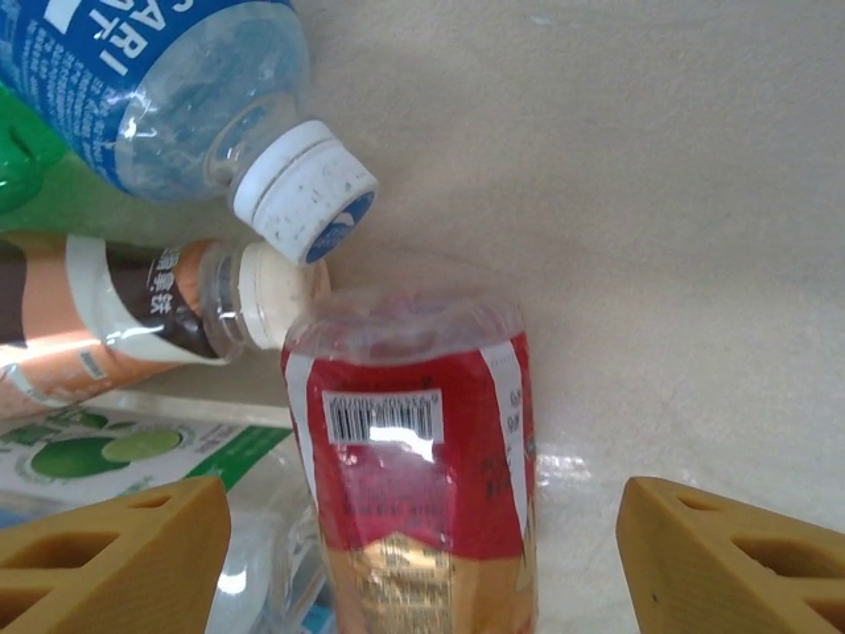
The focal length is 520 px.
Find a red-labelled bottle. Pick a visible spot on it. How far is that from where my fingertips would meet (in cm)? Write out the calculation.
Where the fingertips would meet: pixel (423, 501), depth: about 9.4 cm
Red-labelled bottle: pixel (420, 489), depth: about 10.9 cm
Forward = object depth - fingertip depth = 10.9 - 9.4 = 1.5 cm
Right of the fingertips: about 0.0 cm
Down from the fingertips: about 0.3 cm
Straight-line distance = sqrt(forward^2 + right^2 + down^2) = sqrt(1.5^2 + 0.0^2 + 0.3^2) = 1.5 cm
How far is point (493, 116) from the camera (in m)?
0.148
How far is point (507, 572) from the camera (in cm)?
12.1
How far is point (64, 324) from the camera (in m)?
0.137
